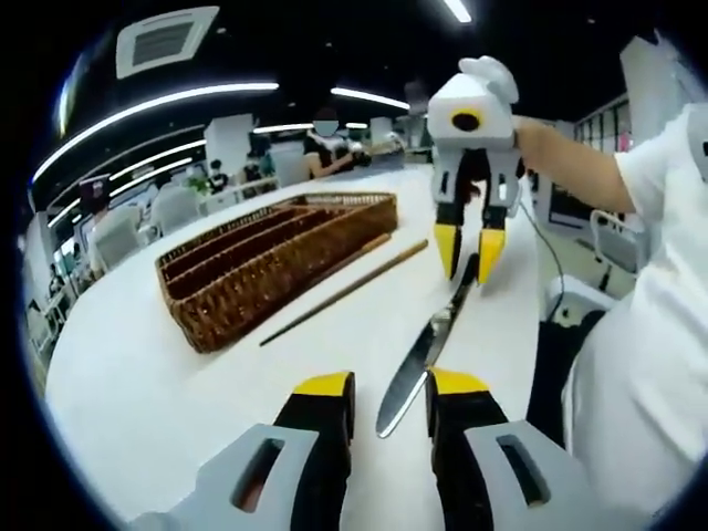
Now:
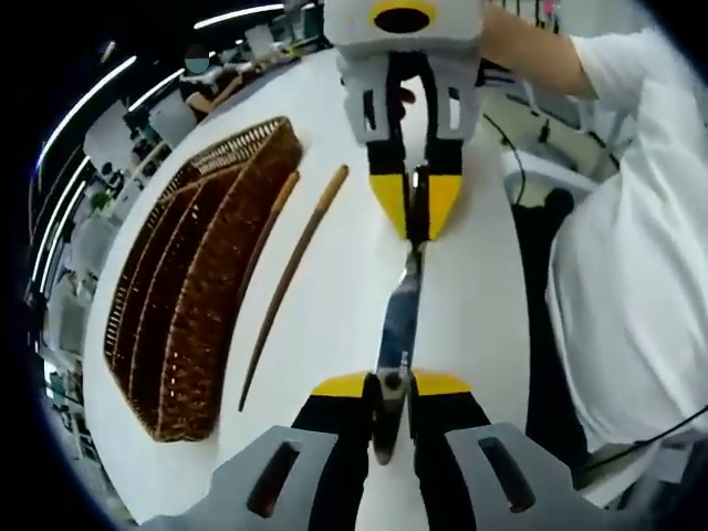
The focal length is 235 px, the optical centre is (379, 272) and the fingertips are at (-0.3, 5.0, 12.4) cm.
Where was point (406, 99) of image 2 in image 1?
[474, 191]
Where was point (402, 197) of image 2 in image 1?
[453, 240]
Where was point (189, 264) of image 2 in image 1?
[274, 246]
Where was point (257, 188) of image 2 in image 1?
[354, 229]
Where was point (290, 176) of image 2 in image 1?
[383, 235]
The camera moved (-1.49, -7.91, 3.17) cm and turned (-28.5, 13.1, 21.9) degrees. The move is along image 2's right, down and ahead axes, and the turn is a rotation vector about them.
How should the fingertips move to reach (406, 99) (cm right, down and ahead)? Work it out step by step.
Match in image 1: (474, 191)
Lens distortion: too large to triangulate
Estimated depth ≈ 14.4 cm
Right of the camera ≈ 2.1 cm
Down from the camera ≈ -13.4 cm
From the fingertips = (right, down, depth) - fingertips = (2.1, -13.4, 14.4) - (-0.3, 5.0, 12.4) = (2.4, -18.4, 2.0) cm
Between the fingers? no
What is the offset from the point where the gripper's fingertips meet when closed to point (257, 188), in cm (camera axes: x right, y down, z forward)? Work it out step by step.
Match in image 1: (354, 229)
Lens distortion: too large to triangulate
Estimated depth ≈ 18.3 cm
Right of the camera ≈ -11.2 cm
Down from the camera ≈ -7.7 cm
From the fingertips = (right, down, depth) - fingertips = (-11.2, -7.7, 18.3) - (-0.3, 5.0, 12.4) = (-10.9, -12.7, 5.9) cm
Between the fingers? no
